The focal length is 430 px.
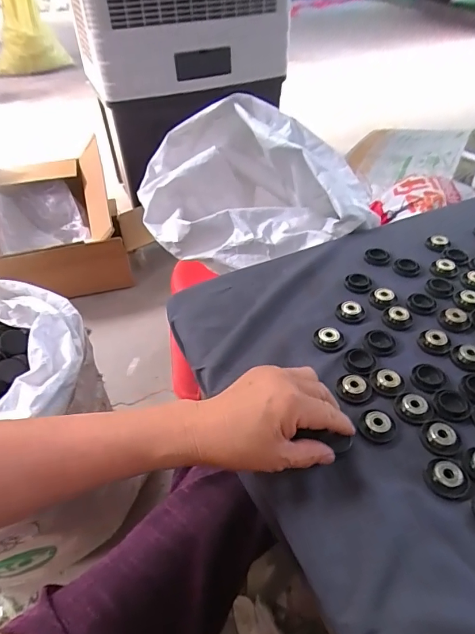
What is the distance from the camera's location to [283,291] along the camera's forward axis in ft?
1.726

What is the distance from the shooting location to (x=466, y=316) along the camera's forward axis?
1.578 ft

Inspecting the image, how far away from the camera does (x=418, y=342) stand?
459 millimetres

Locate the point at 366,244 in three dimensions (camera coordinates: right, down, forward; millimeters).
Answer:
(175, -98, 591)

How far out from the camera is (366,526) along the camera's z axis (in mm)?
324

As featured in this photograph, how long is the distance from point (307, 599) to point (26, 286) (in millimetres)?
541

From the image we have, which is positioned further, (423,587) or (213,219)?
(213,219)

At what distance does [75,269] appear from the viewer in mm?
1140

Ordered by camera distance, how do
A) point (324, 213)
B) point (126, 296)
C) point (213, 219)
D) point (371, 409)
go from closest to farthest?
point (371, 409) → point (213, 219) → point (324, 213) → point (126, 296)

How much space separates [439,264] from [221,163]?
37.9 cm

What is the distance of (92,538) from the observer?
0.625 meters

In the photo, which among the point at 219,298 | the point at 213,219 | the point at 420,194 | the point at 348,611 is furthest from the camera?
the point at 420,194

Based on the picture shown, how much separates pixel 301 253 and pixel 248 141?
340 mm

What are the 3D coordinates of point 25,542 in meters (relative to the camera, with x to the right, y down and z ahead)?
(-0.254, 0.270, 0.520)

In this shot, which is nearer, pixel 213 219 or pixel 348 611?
pixel 348 611

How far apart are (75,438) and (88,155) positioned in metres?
1.141

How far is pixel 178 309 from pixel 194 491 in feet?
0.676

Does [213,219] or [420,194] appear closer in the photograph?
[213,219]

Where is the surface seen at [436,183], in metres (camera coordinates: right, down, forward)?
(0.476, -0.320, 1.037)

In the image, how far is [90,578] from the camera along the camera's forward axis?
0.407 meters

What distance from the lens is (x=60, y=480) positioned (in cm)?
30.4

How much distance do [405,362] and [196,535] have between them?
0.867ft

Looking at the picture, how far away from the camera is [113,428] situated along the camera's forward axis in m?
0.318
